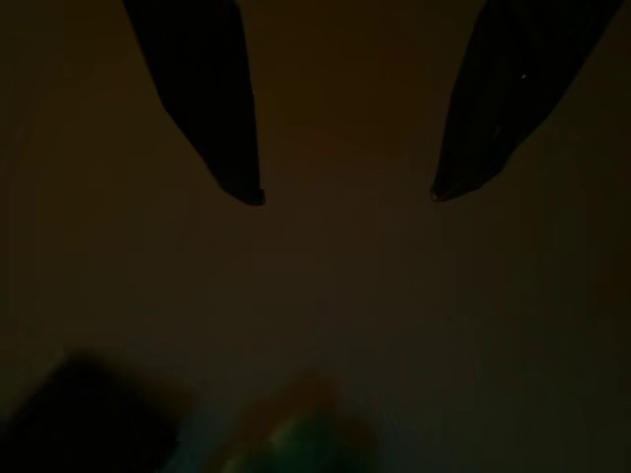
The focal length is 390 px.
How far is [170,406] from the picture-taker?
0.541ft

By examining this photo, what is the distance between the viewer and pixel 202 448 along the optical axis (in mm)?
162

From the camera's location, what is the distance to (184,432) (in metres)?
0.163

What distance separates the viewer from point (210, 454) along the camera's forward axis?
162 mm

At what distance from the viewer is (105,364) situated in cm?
16.5
